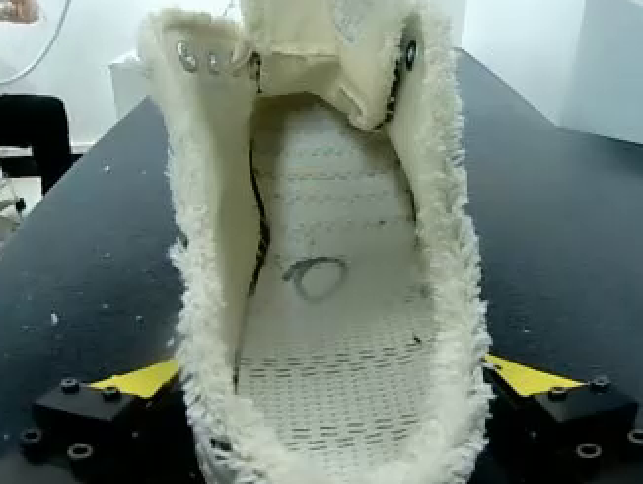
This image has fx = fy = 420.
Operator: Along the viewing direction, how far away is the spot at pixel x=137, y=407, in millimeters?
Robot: 76 millimeters
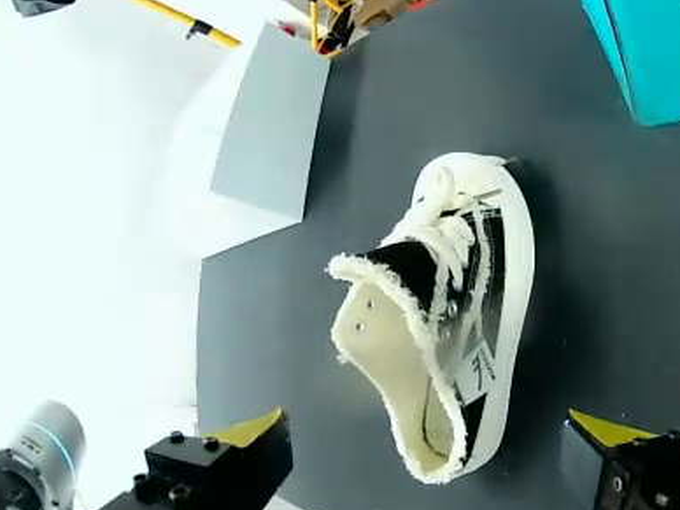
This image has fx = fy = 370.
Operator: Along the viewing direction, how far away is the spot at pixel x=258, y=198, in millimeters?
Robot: 459 millimeters
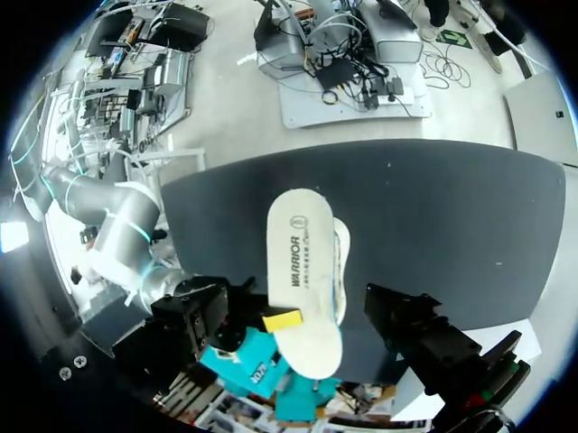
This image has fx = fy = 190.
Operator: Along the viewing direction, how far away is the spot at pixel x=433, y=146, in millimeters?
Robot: 220 millimeters
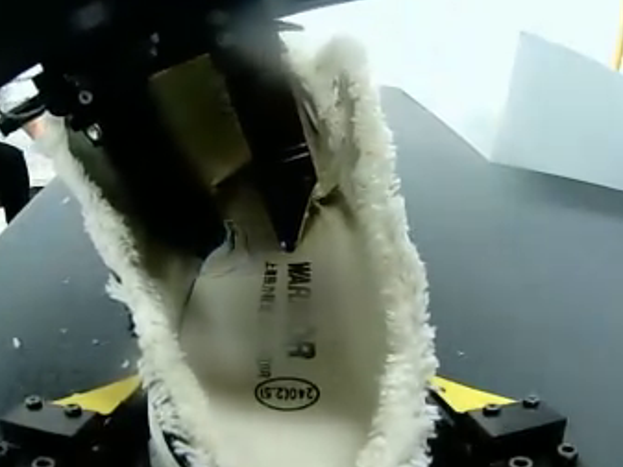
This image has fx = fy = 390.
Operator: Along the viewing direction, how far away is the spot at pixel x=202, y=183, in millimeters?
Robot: 147 millimeters
